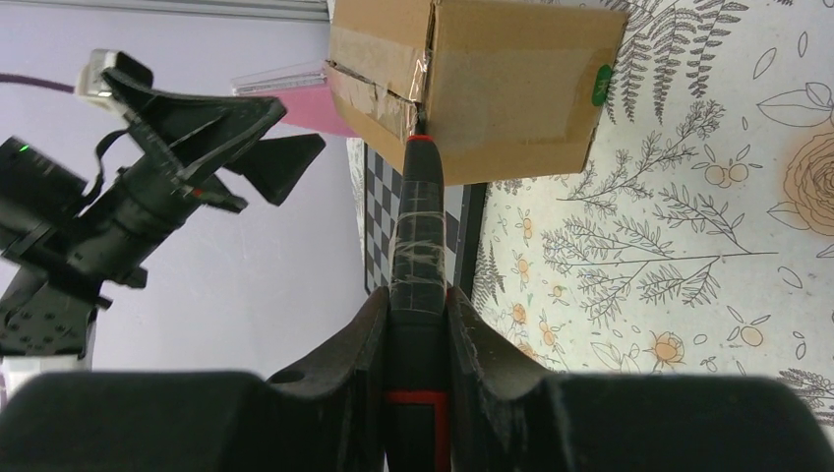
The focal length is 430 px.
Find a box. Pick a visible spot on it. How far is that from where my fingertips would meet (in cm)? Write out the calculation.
Where the fingertips would meet: at (418, 293), depth ≈ 14.9 cm
Box: at (491, 64), depth ≈ 21.1 cm
Forward = object depth − fingertip depth = 21.1 − 14.9 = 6.2 cm
Right of the fingertips ≈ 3.6 cm
Down from the fingertips ≈ -10.6 cm
Total distance = √(forward² + right² + down²) = √(6.2² + 3.6² + (-10.6)²) = 12.8 cm
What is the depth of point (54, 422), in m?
0.031
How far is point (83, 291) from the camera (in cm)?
34.6
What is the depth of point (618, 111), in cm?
24.7
